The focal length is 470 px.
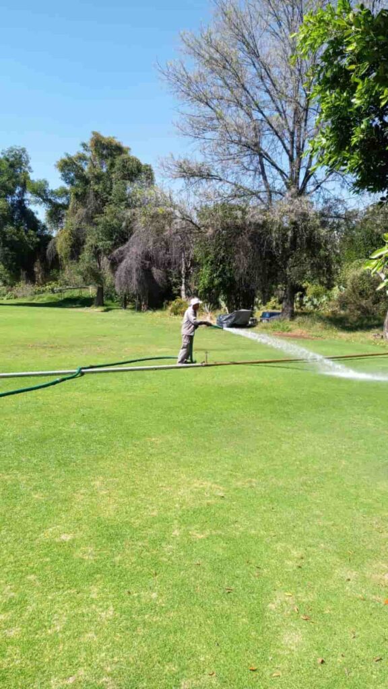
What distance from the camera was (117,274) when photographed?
1190 inches

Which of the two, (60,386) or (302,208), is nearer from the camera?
(60,386)

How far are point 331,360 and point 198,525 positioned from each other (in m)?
9.35

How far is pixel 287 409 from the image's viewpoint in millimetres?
7121

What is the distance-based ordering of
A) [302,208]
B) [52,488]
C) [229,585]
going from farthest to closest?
1. [302,208]
2. [52,488]
3. [229,585]

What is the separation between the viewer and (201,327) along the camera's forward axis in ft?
71.7

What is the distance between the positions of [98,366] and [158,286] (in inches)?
891

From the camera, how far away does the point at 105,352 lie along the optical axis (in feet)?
41.1

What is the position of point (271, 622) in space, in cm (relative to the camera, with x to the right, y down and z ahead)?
(43, 154, 260)

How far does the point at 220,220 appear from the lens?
20.4m

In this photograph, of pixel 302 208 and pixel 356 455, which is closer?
pixel 356 455

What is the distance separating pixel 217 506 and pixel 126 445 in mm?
1646

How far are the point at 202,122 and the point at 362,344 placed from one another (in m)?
11.9

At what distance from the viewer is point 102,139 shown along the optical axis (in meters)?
36.5

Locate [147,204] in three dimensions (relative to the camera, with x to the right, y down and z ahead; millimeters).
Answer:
(-2156, -6438, 21656)

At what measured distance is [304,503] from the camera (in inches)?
157

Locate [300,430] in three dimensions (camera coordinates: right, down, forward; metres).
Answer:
(1.38, 1.11, 6.09)

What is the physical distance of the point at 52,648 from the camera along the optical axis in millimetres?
2344

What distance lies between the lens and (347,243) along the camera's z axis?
21766 millimetres

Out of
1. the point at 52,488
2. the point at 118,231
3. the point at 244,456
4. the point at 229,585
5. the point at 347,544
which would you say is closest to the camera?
the point at 229,585

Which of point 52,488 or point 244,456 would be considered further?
point 244,456

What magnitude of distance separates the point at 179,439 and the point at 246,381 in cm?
380

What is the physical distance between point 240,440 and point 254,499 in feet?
5.21
